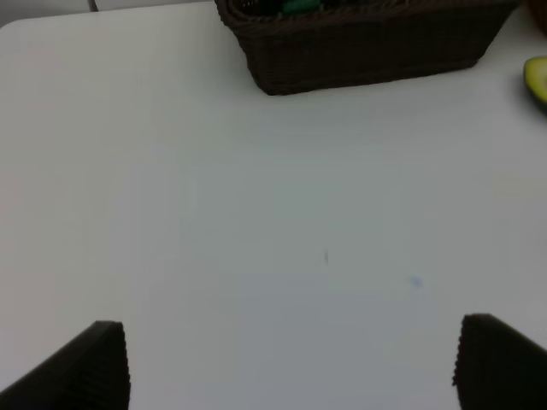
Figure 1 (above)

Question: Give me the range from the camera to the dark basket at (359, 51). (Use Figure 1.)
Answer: Approx. 49.5 centimeters

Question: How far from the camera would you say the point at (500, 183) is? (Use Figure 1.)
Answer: Approx. 46.4 centimeters

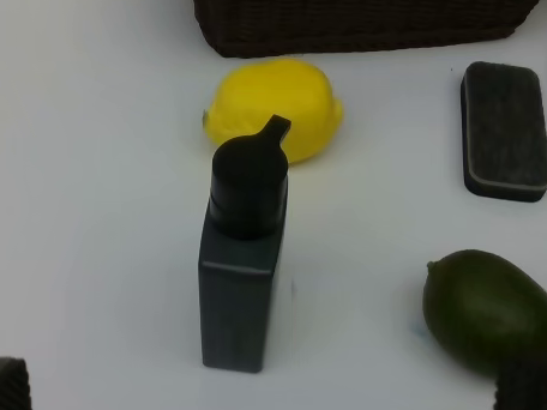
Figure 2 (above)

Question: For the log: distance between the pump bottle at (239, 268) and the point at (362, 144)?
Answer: Approx. 21.3 centimeters

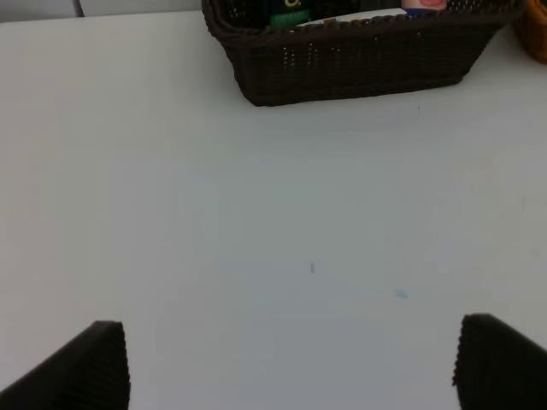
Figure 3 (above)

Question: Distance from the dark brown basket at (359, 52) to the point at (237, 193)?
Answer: Approx. 17.5 centimeters

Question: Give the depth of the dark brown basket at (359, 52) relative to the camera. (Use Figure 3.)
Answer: Approx. 48.5 centimeters

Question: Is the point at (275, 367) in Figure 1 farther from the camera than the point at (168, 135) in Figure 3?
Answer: No

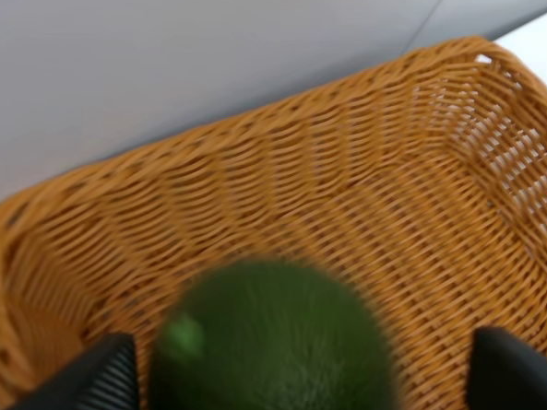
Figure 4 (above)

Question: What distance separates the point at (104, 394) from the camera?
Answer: Approx. 9.5 centimeters

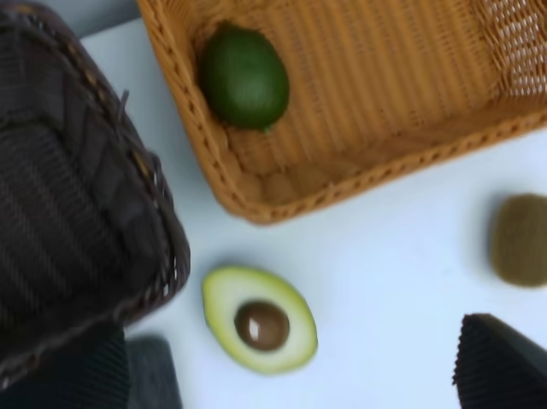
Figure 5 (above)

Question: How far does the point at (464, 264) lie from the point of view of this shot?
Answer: Approx. 43.8 centimeters

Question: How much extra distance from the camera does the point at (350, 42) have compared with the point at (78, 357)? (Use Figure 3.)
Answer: Approx. 37.2 centimeters

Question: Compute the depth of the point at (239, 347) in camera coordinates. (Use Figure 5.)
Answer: Approx. 35.4 centimeters

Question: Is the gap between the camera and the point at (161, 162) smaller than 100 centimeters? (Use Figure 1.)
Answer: Yes

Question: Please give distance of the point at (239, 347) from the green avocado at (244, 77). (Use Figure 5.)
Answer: Approx. 18.2 centimeters

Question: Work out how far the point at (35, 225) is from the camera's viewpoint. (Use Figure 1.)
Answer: Approx. 44.4 centimeters

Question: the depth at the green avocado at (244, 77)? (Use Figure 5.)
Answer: Approx. 34.2 centimeters

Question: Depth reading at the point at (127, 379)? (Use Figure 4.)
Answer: Approx. 10.2 centimeters

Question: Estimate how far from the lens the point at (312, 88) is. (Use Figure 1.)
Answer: Approx. 53.2 centimeters

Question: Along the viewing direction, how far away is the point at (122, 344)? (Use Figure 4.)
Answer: Approx. 11.2 centimeters

